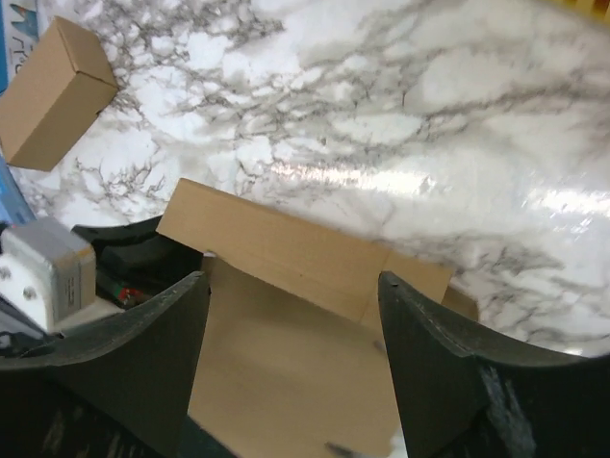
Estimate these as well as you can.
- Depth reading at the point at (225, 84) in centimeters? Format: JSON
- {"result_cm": 39}
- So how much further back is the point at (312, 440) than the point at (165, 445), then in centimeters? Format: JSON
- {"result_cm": 23}
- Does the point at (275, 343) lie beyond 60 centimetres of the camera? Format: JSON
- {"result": false}
